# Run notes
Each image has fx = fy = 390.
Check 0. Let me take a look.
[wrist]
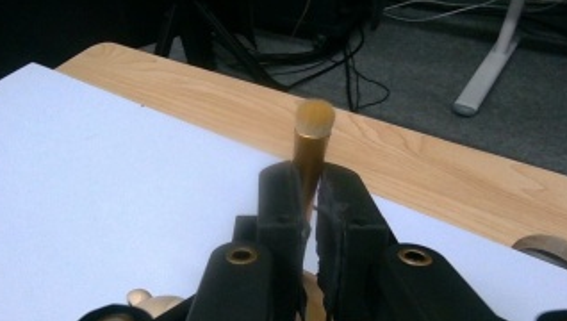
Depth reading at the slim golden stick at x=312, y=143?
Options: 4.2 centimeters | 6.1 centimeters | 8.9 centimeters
8.9 centimeters
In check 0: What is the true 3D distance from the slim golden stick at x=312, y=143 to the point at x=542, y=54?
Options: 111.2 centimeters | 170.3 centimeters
170.3 centimeters
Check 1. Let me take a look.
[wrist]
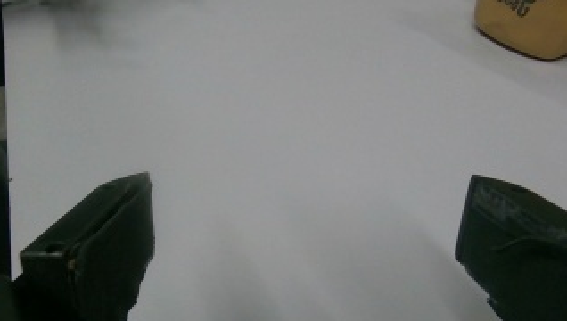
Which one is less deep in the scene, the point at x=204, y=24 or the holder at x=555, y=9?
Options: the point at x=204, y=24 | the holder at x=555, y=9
the holder at x=555, y=9
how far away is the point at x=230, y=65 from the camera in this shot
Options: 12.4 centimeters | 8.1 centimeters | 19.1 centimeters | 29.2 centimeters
29.2 centimeters
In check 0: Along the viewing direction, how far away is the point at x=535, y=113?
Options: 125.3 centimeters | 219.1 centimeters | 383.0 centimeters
125.3 centimeters
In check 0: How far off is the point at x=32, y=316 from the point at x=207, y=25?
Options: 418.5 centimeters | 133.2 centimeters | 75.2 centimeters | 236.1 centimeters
133.2 centimeters
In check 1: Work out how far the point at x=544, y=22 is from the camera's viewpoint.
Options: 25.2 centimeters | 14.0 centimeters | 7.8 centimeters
25.2 centimeters
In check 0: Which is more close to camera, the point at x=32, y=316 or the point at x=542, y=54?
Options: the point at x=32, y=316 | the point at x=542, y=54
the point at x=32, y=316
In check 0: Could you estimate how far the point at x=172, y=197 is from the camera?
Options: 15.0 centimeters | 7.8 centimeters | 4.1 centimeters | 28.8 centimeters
28.8 centimeters
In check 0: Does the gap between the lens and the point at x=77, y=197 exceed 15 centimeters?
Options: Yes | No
Yes
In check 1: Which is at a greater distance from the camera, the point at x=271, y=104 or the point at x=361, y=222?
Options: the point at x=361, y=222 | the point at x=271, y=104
the point at x=271, y=104
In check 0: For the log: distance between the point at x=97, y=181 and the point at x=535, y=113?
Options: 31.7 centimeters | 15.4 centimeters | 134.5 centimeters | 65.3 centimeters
134.5 centimeters
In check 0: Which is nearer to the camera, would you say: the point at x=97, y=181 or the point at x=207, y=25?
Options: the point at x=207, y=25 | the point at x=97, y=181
the point at x=97, y=181
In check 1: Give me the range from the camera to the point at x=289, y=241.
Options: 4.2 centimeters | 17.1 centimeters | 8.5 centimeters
17.1 centimeters
